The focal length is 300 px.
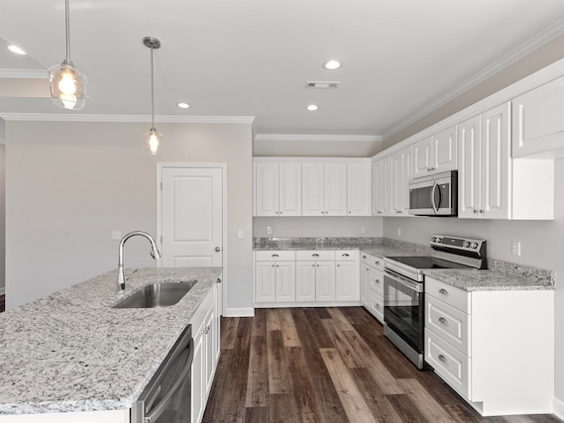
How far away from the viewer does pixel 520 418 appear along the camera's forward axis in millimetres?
2128

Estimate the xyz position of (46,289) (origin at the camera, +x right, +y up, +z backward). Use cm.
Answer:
(-319, -106, -404)

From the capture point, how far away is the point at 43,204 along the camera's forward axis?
405cm

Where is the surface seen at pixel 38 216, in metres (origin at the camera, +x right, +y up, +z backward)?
(-3.29, -0.07, -4.04)

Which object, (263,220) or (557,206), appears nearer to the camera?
(557,206)

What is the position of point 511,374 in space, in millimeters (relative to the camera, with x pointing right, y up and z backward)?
(1622, -1156, -2145)

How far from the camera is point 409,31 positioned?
2173 mm

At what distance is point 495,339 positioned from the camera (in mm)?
2154

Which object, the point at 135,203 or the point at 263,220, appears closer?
the point at 135,203

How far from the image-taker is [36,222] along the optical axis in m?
4.03

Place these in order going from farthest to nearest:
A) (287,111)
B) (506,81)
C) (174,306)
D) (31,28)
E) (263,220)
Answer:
(263,220) → (287,111) → (506,81) → (31,28) → (174,306)

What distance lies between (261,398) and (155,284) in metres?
1.21

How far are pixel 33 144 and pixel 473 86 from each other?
536 cm

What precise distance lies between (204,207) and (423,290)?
2.89 m

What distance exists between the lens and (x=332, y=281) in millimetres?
4530

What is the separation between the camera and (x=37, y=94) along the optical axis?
326 centimetres

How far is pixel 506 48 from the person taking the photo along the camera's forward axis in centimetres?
241

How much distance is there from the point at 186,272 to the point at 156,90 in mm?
1999

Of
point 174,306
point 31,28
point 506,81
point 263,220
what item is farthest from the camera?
point 263,220

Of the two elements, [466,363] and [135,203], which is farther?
[135,203]

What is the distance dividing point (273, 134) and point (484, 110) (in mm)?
3226

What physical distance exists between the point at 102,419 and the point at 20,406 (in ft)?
0.69

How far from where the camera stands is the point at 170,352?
4.33ft
